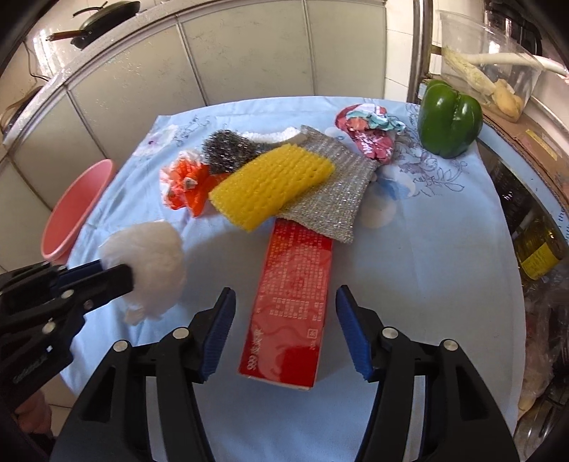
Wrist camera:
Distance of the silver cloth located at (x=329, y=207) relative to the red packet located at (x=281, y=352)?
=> 0.091 m
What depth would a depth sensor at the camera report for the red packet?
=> 0.101 m
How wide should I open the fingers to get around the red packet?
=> 0.039 m
